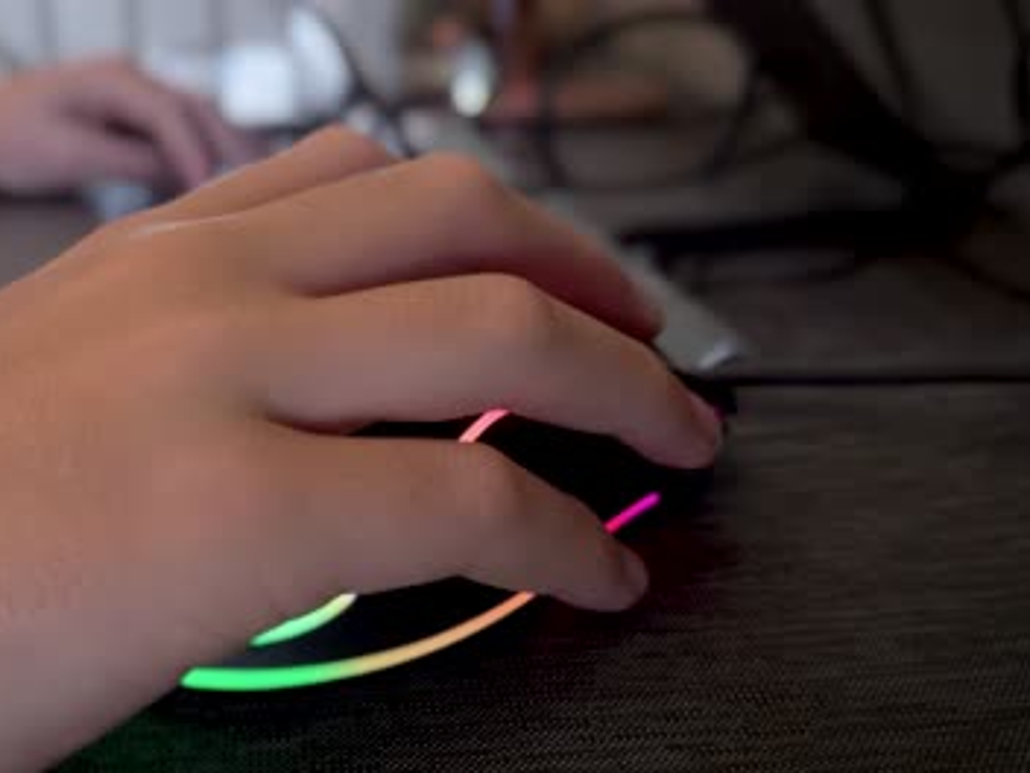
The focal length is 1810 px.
- What distance is the gaming mouse @ 457,598 from the camera at? Report lengths in cm.
- 32.5 centimeters
